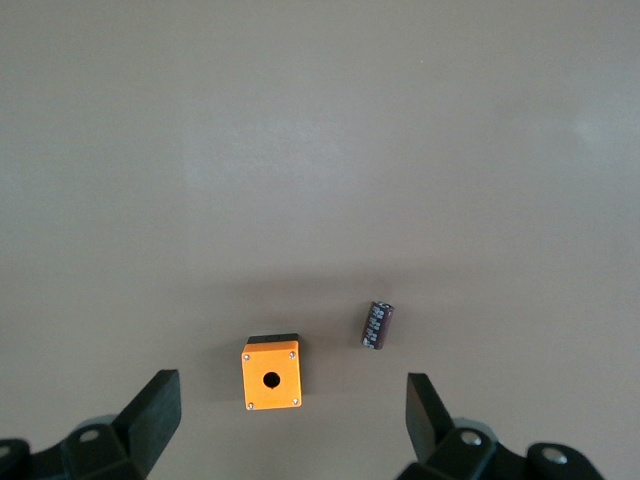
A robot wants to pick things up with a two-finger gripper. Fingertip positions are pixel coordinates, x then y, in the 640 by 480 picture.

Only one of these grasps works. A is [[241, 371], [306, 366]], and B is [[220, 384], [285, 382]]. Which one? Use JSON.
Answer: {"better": "A", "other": "finger_hits_object"}

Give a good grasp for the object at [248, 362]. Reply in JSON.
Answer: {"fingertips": [[240, 372], [307, 367]]}

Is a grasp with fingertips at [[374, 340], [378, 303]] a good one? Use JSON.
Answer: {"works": false, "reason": "finger_hits_object"}

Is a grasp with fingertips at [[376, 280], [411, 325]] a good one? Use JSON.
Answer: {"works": false, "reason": "slips"}

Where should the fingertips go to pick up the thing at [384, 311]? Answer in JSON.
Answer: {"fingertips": [[359, 318], [392, 327]]}

